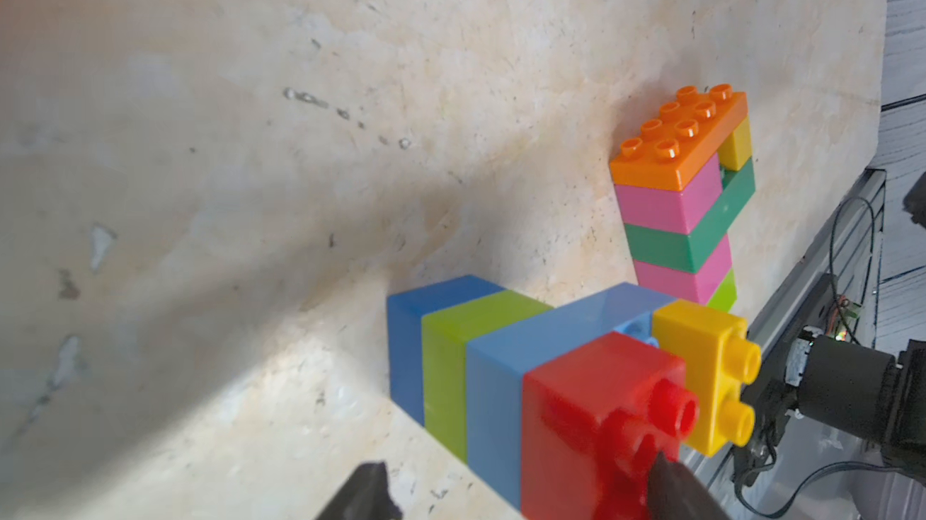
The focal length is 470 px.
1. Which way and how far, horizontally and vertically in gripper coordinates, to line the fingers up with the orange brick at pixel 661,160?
5.9cm to the right, 2.2cm up
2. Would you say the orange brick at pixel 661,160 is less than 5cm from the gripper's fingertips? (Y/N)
N
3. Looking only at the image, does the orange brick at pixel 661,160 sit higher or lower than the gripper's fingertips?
higher
